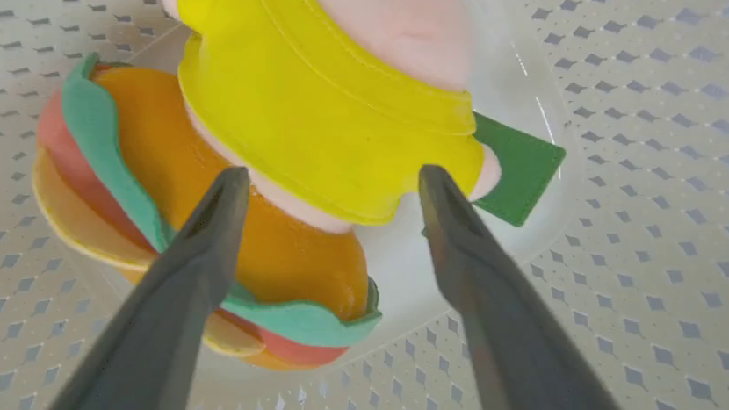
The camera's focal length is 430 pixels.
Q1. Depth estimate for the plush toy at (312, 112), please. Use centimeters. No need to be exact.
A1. 13

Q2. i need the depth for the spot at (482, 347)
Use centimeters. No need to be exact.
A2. 7

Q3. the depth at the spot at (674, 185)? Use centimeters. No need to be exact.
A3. 17

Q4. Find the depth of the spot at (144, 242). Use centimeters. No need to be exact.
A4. 13

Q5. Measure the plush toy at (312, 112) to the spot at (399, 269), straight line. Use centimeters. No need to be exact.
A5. 12

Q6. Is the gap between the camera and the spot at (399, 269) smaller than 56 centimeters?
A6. yep

